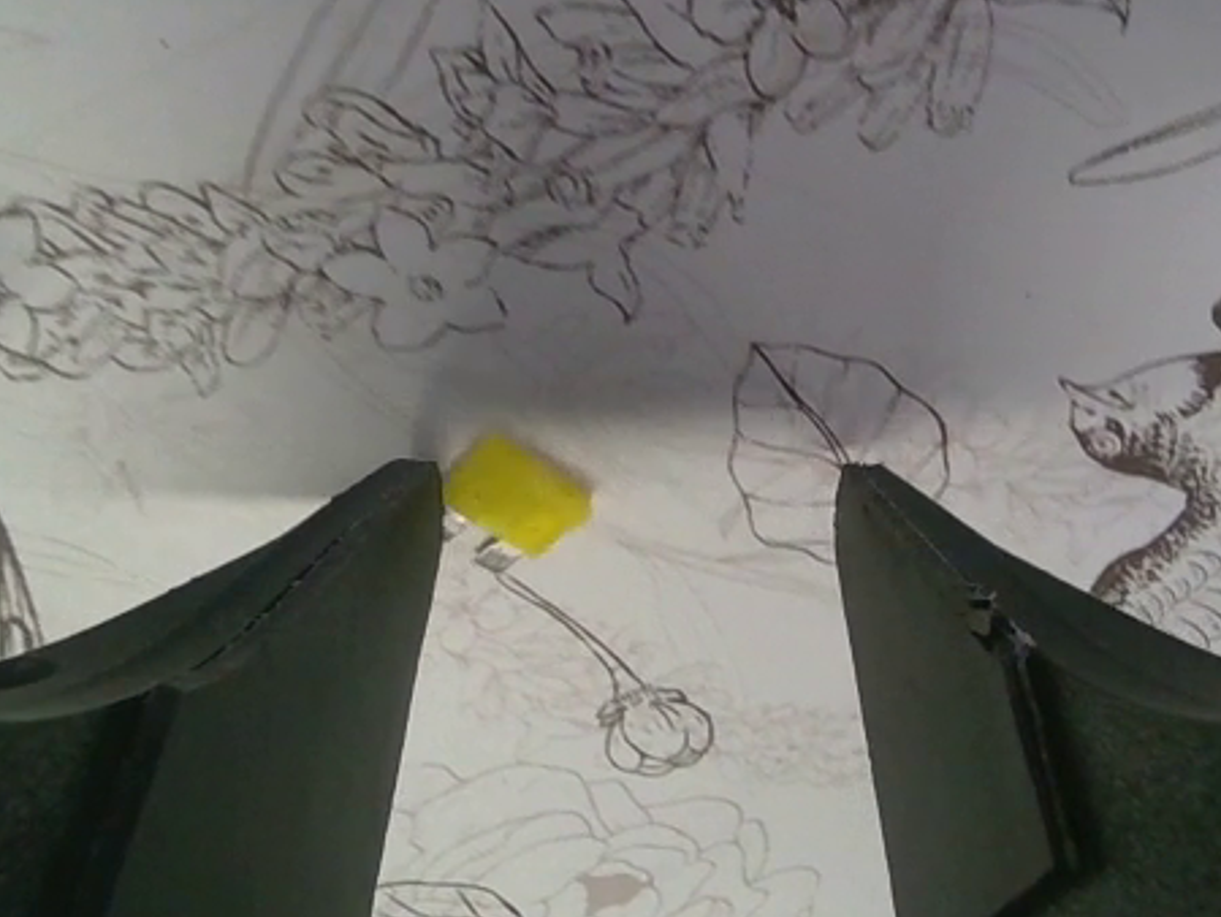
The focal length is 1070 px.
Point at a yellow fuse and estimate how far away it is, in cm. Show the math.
Position in the image: (516, 495)
Endpoints: (459, 461), (572, 530)
Size in the image = sqrt((572 - 459)^2 + (530 - 461)^2) = 132 px
Actual size ≈ 2.0 cm
Distance from the camera = focal length * actual size / size in the image = 1070 * 2.0 / 132 = 16.2 cm
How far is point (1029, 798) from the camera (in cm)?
7.5
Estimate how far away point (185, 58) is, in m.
0.120
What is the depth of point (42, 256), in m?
0.128
